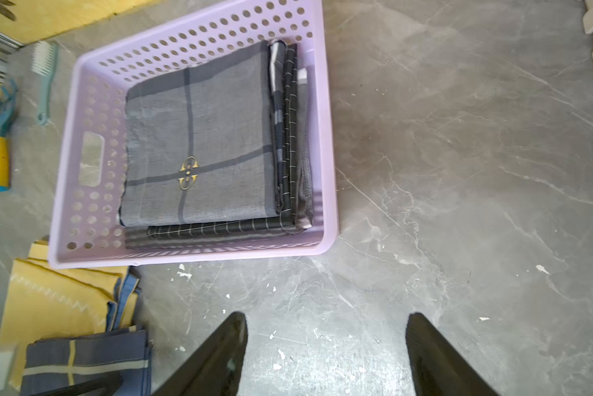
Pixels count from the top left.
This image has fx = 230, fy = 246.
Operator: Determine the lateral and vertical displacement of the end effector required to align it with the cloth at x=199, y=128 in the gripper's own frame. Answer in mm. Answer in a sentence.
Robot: To line the gripper up with the cloth at x=199, y=128 in its own frame, it should move 145 mm left and 33 mm up.
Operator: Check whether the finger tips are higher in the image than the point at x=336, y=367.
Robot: Yes.
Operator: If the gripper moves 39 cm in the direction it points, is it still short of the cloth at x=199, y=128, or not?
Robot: No.
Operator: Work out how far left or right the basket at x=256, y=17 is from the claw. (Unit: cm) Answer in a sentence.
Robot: To be in line with the basket at x=256, y=17, the fingertips should slide 7.6 cm left.
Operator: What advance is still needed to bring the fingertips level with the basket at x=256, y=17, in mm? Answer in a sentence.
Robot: The approach-axis offset between the TCP and the basket at x=256, y=17 is 257 mm.
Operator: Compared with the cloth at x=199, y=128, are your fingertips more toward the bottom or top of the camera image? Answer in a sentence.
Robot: The fingertips are closer to the bottom edge than the cloth at x=199, y=128.
